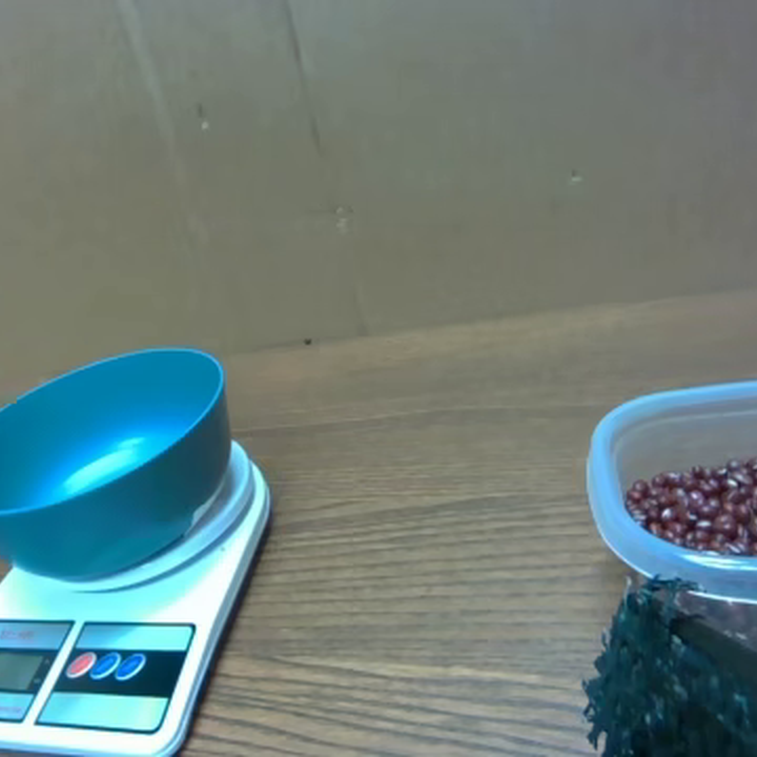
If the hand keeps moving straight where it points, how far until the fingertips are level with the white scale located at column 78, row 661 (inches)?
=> 6.9 inches
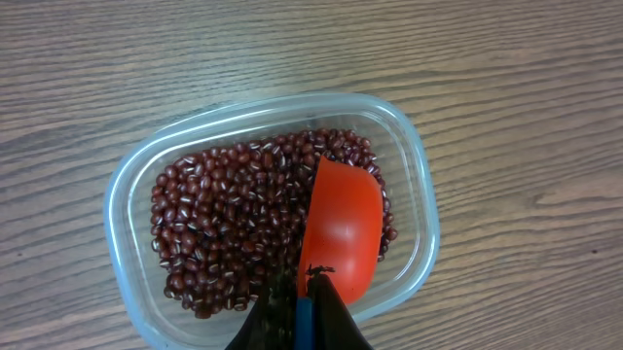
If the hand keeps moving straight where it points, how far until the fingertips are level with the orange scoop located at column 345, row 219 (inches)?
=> 1.3 inches
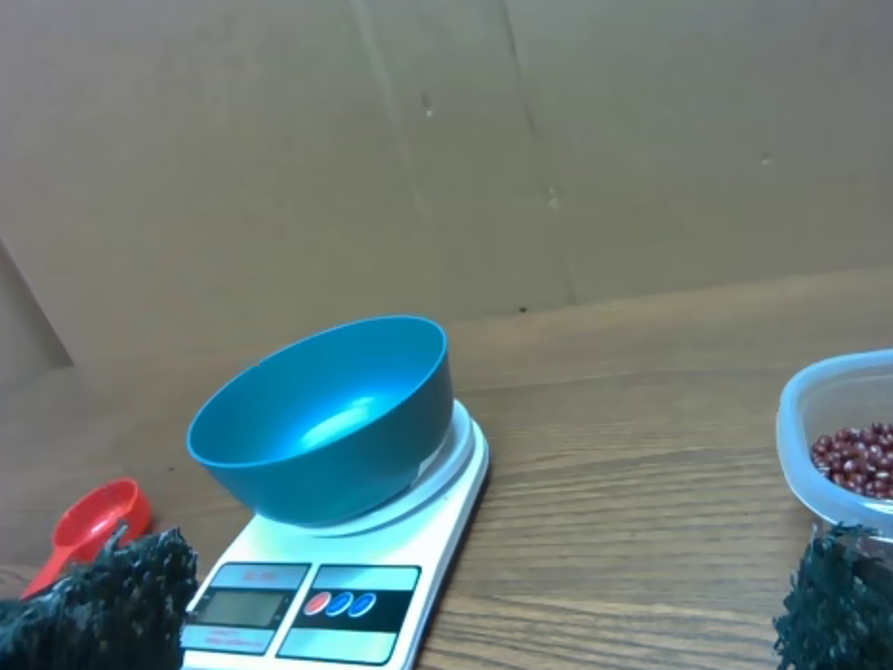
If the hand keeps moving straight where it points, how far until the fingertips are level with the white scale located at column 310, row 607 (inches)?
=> 6.7 inches
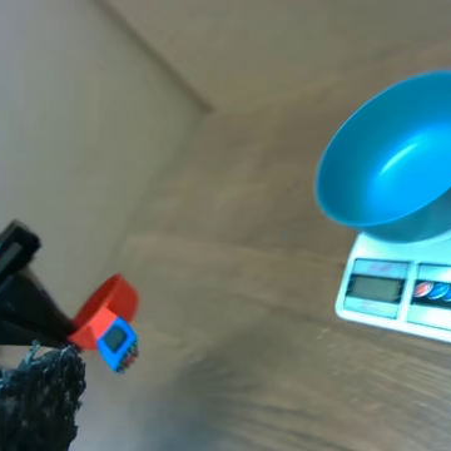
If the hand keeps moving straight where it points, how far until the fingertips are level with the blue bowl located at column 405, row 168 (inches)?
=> 13.2 inches
